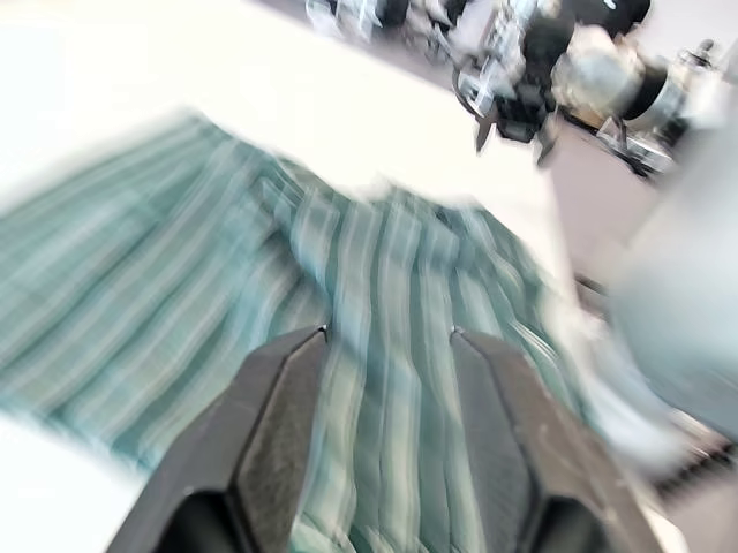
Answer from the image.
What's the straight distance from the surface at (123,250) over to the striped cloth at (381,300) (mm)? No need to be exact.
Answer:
175 mm
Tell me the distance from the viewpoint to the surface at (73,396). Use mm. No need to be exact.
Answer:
163 mm
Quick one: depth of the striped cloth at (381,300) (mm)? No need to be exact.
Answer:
272 mm
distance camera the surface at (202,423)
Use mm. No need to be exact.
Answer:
60 mm
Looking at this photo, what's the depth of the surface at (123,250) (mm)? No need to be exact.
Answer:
223 mm
